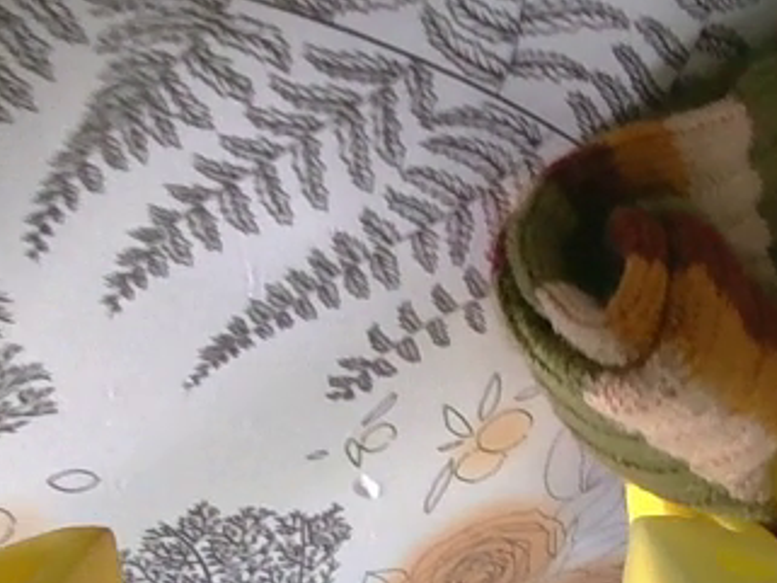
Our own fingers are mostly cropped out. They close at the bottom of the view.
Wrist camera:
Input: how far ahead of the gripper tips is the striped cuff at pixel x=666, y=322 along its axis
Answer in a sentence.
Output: Looking down the gripper's axis, the fingertips are behind the striped cuff at pixel x=666, y=322 by 1.7 cm.
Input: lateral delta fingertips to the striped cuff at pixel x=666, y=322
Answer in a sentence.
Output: To line the gripper up with the striped cuff at pixel x=666, y=322, it needs to move 3.1 cm right.
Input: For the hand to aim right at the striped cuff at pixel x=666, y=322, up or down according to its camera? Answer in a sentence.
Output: To be aimed dead at the striped cuff at pixel x=666, y=322, I should move in my camera view up.
